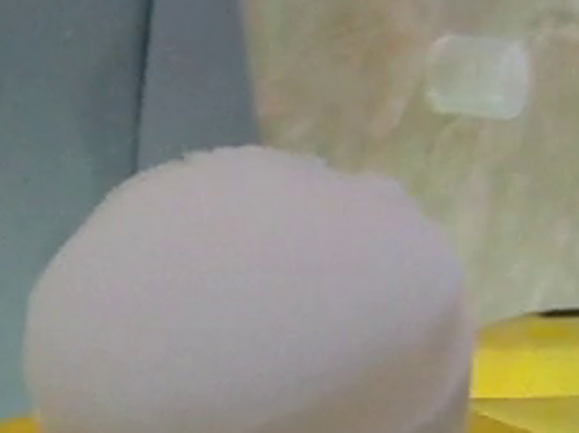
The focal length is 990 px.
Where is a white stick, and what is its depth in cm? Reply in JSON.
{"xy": [247, 406], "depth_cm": 4.7}
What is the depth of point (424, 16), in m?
0.312
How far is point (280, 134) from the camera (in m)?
0.258
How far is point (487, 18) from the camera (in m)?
0.348
